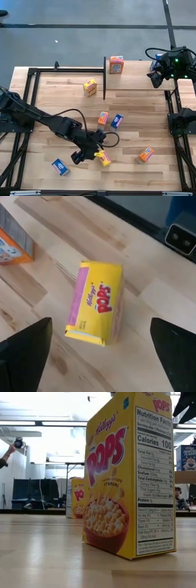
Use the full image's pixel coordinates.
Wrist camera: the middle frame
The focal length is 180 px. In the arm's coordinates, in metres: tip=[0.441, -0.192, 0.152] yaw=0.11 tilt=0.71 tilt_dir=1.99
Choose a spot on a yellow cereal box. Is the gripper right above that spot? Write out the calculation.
Yellow cereal box: at (95, 301)
Going straight down, the gripper lands at: (113, 334)
Offset right in the picture: about -0.012 m
Offset up in the picture: about 0.026 m
Picture right, in the arm's axes = (cos(yaw), sin(yaw)) = (cos(0.11), sin(0.11)) = (0.994, 0.110)
Picture up, in the arm's axes = (-sin(yaw), cos(yaw)) = (-0.110, 0.994)
Move = offset right * picture right + offset up * picture up = -0.012 * (0.994, 0.110) + 0.026 * (-0.110, 0.994) = (-0.015, 0.025) m
Target = tip + move = (0.441, -0.192) + (-0.015, 0.025) = (0.426, -0.167) m
Distance to move = sqrt((-0.015)^2 + 0.025^2) = 0.029 m
Lined up (within 0.02 m)? 0.029 >= 0.02, so no
